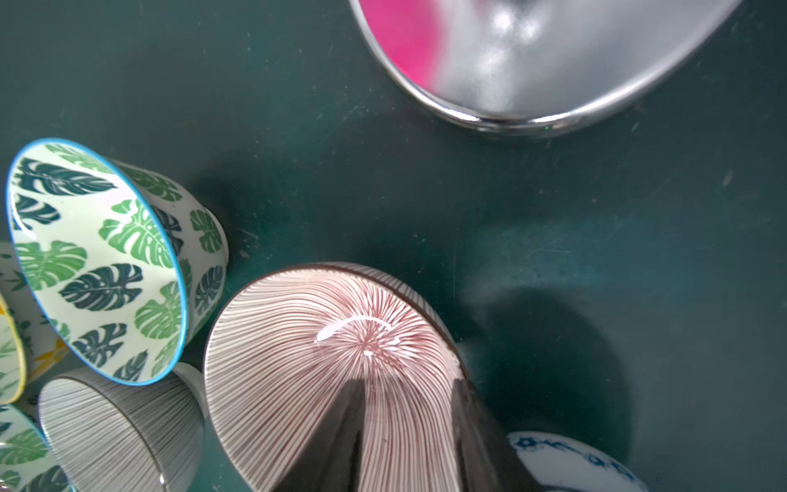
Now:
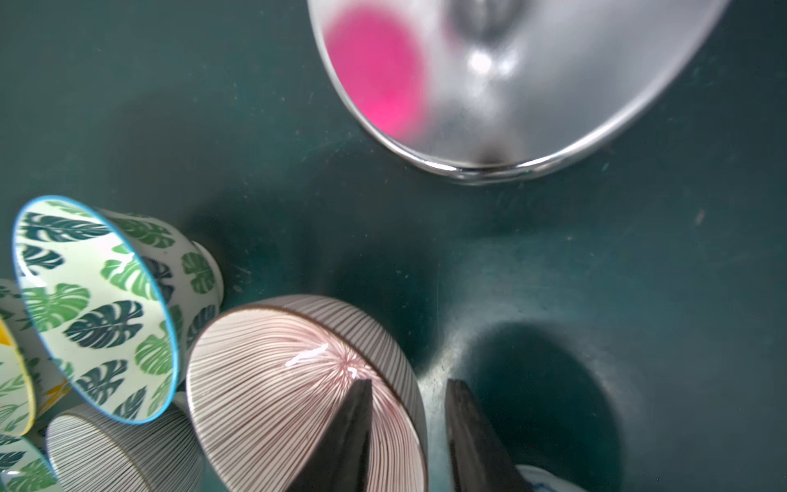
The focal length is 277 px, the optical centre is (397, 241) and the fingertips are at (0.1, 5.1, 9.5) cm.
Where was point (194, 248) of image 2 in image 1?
[201, 206]
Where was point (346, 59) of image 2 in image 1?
[372, 2]
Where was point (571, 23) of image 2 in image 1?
out of view
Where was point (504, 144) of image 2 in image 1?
[530, 95]
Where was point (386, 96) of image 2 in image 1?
[412, 43]
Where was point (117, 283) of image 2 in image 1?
[115, 244]
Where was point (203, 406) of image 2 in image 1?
[219, 375]
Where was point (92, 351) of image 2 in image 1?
[90, 314]
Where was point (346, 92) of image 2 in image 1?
[373, 34]
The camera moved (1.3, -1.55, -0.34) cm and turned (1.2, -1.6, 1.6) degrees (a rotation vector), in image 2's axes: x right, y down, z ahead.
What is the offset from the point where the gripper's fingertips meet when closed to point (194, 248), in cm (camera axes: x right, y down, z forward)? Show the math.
Same point in image 1: (201, 206)
Lens distortion: small, but non-square pixels can throw off triangulation
Depth by eye: about 16.4 cm
Right of the camera = (x - centre x) * depth / focal length = (194 - 397) * 16.4 / 277 = -12.0 cm
Down from the camera = (y - centre y) * depth / focal length = (248 - 241) * 16.4 / 277 = 0.4 cm
From the fingertips = (right, down, depth) - fingertips = (-12.0, 0.4, 16.4) - (0.1, 5.1, 9.5) = (-12.1, -4.7, 6.9) cm
Between the fingers? no
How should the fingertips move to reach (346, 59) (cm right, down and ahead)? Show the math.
Same point in image 1: (372, 2)
Lens distortion: small
Without the rotation = (372, 2) rotated by (-1.2, 1.6, -1.6) degrees = (374, 13)
Shift in y = 13 - 59 = -46 px
Pixels from centre = 13 - 241 = -228 px
Depth = (focal length * move down - pixels from centre * move ahead) / shift = (277 * (-1.55) - (-228) * (-0.34)) / (-46) = (-429.35 - 77.52) / (-46) = -506.87 / (-46) = 11.0 cm
Right of the camera: about -2.1 cm
Down from the camera: about -6.8 cm
From the fingertips = (right, down, depth) - fingertips = (-2.1, -6.8, 11.0) - (0.1, 5.1, 9.5) = (-2.2, -11.9, 1.5) cm
Between the fingers? no
